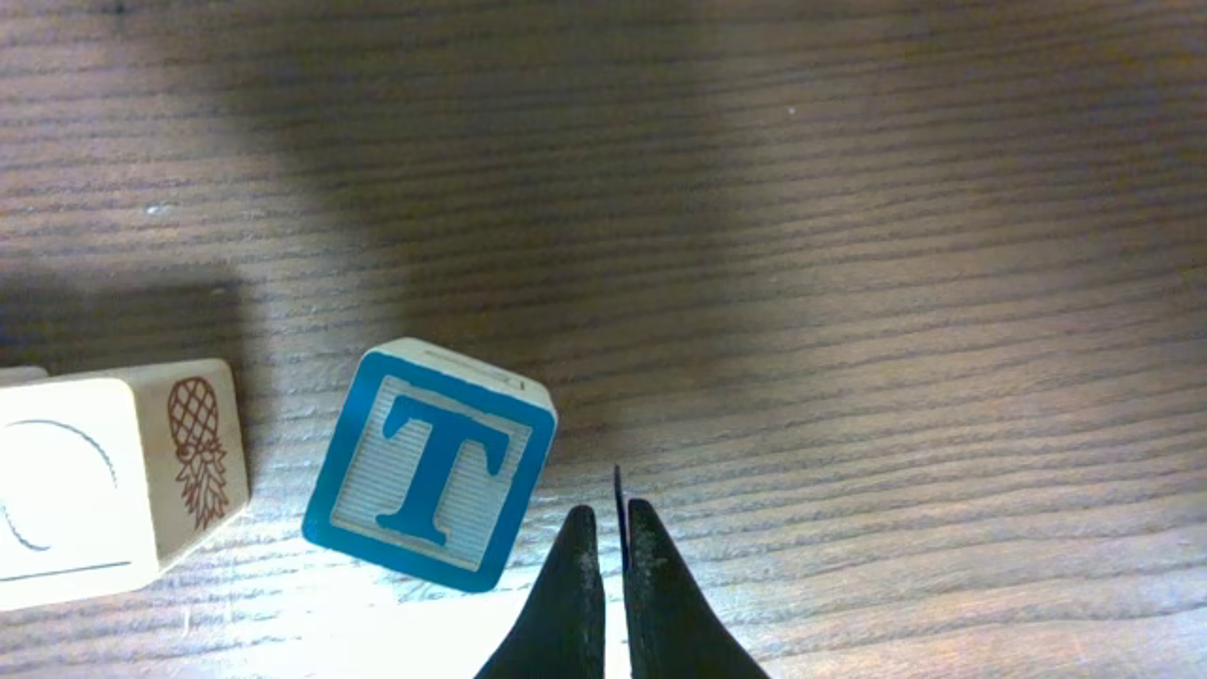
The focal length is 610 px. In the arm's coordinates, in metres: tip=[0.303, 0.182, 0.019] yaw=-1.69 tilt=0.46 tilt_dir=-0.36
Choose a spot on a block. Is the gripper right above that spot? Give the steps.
Block: pixel (446, 425)
Going straight down, the gripper lands at: (580, 512)
Gap right in the image ≈ -0.023 m
Gap up in the image ≈ 0.021 m
Image right, in the arm's axes = (cos(yaw), sin(yaw)) = (cos(-1.69), sin(-1.69)) = (-0.119, -0.993)
Image up, in the arm's axes = (-sin(yaw), cos(yaw)) = (0.993, -0.119)
Move = gap right * image right + gap up * image up = -0.023 * (-0.119, -0.993) + 0.021 * (0.993, -0.119) = (0.024, 0.020) m
New position = tip + move = (0.303, 0.182) + (0.024, 0.020) = (0.327, 0.202) m
Length of the move = sqrt(0.024^2 + 0.020^2) = 0.031 m
Lined up (within 0.02 m)? 0.031 >= 0.02, so no
